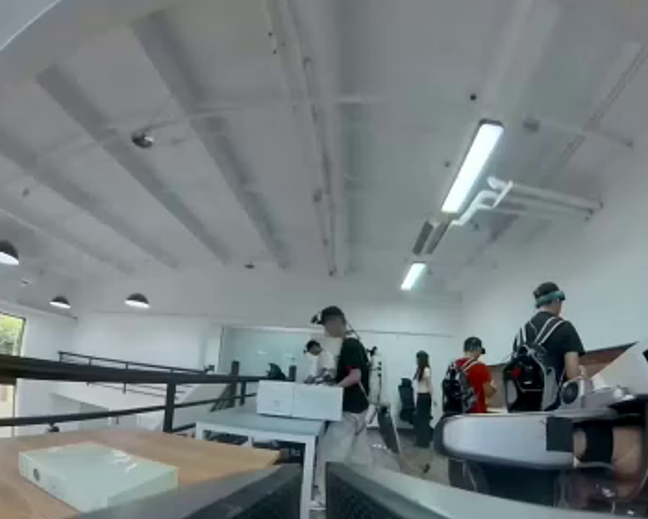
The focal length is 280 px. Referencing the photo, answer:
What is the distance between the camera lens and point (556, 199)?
2396mm

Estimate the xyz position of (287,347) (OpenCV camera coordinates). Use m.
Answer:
(-0.894, 2.153, 6.611)

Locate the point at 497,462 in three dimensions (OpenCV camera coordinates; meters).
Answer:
(0.097, 0.105, 0.113)

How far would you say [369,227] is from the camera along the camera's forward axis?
480.9cm

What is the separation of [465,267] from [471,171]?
124.49 inches

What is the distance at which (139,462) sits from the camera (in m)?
0.518

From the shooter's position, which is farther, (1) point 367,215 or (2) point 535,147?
(1) point 367,215

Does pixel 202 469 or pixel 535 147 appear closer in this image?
pixel 202 469

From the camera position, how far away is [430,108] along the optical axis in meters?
2.616

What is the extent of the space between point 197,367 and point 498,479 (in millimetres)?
6917

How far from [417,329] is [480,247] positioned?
239.4 cm

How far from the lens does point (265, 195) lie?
4.415m

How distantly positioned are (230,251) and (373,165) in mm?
4273

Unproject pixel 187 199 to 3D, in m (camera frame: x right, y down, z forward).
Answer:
(-2.334, -1.114, 4.663)

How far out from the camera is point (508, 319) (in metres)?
4.102

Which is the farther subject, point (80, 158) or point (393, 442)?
point (80, 158)

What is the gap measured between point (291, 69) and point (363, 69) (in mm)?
617

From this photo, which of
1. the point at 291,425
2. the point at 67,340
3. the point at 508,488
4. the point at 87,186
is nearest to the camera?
the point at 508,488

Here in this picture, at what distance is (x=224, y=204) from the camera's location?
4.804 meters

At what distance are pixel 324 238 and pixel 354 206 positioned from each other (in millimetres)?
888

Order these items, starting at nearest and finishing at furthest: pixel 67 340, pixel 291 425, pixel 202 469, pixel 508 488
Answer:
pixel 508 488, pixel 202 469, pixel 291 425, pixel 67 340

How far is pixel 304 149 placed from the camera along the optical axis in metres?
3.179

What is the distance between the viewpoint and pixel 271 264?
6890 millimetres
